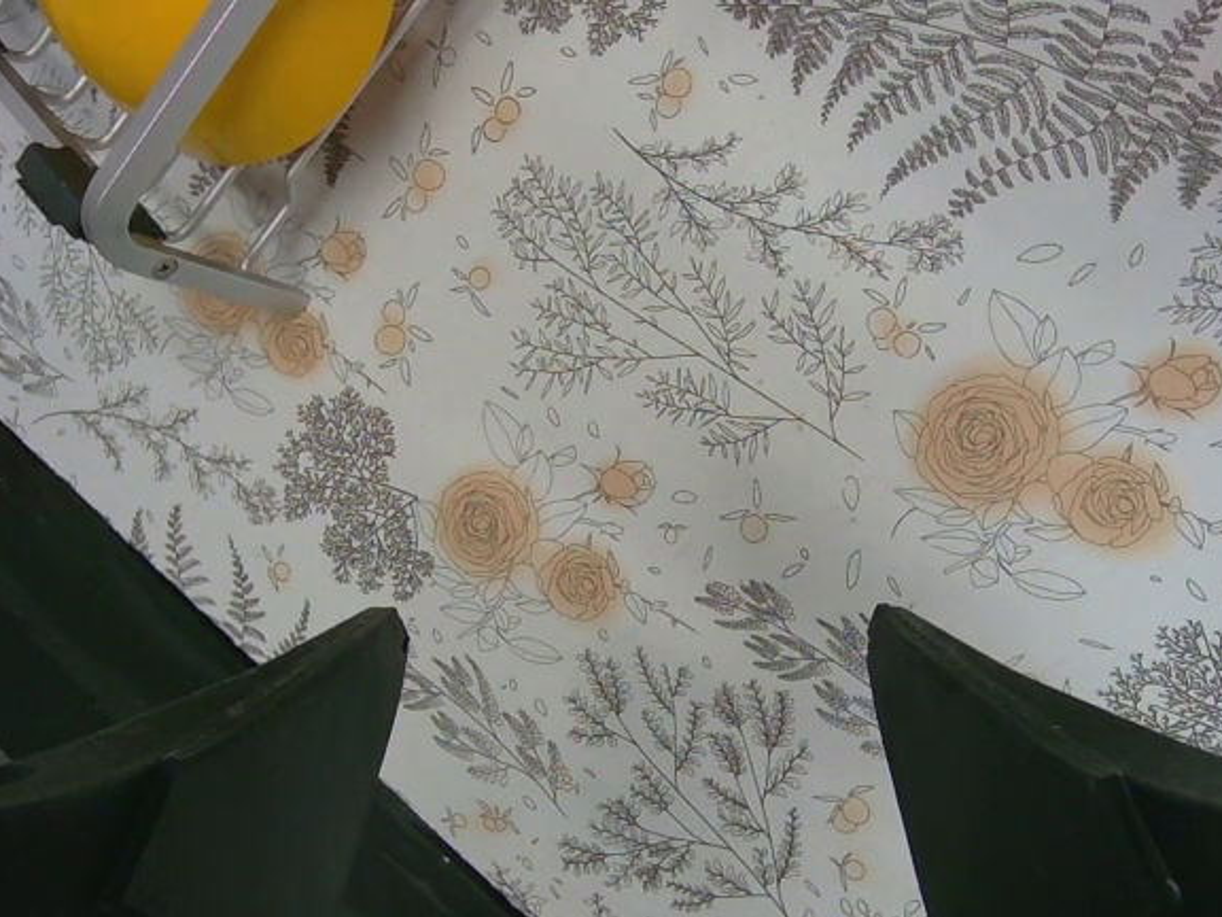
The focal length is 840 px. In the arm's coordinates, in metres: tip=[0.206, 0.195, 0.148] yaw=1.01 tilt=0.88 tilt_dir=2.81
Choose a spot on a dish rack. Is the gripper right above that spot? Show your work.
Dish rack: pixel (85, 181)
Going straight down, the gripper lands at: (748, 565)
Error right in the image: about -0.181 m
Error up in the image: about 0.115 m
Image right, in the arm's axes = (cos(yaw), sin(yaw)) = (cos(1.01), sin(1.01)) = (0.532, 0.847)
Image up, in the arm's axes = (-sin(yaw), cos(yaw)) = (-0.847, 0.532)
Move = error right * image right + error up * image up = -0.181 * (0.532, 0.847) + 0.115 * (-0.847, 0.532) = (-0.194, -0.092) m
Goal = tip + move = (0.206, 0.195) + (-0.194, -0.092) = (0.012, 0.103) m
Distance to move = sqrt((-0.194)^2 + (-0.092)^2) = 0.215 m
Lined up (within 0.02 m)? 0.215 >= 0.02, so no
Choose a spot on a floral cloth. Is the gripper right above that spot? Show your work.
Floral cloth: pixel (737, 323)
Going straight down, the gripper lands at: (748, 565)
Error right in the image: about -0.004 m
Error up in the image: about 0.079 m
Image right, in the arm's axes = (cos(yaw), sin(yaw)) = (cos(1.01), sin(1.01)) = (0.532, 0.847)
Image up, in the arm's axes = (-sin(yaw), cos(yaw)) = (-0.847, 0.532)
Move = error right * image right + error up * image up = -0.004 * (0.532, 0.847) + 0.079 * (-0.847, 0.532) = (-0.069, 0.039) m
Goal = tip + move = (0.206, 0.195) + (-0.069, 0.039) = (0.137, 0.234) m
Distance to move = sqrt((-0.069)^2 + 0.039^2) = 0.079 m
Lined up (within 0.02 m)? 0.079 >= 0.02, so no
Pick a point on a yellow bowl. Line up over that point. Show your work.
Yellow bowl: pixel (304, 68)
Going straight down, the gripper lands at: (748, 565)
Error right in the image: about -0.119 m
Error up in the image: about 0.148 m
Image right, in the arm's axes = (cos(yaw), sin(yaw)) = (cos(1.01), sin(1.01)) = (0.532, 0.847)
Image up, in the arm's axes = (-sin(yaw), cos(yaw)) = (-0.847, 0.532)
Move = error right * image right + error up * image up = -0.119 * (0.532, 0.847) + 0.148 * (-0.847, 0.532) = (-0.189, -0.022) m
Goal = tip + move = (0.206, 0.195) + (-0.189, -0.022) = (0.017, 0.173) m
Distance to move = sqrt((-0.189)^2 + (-0.022)^2) = 0.190 m
Lined up already (within 0.02 m)? 0.190 >= 0.02, so no
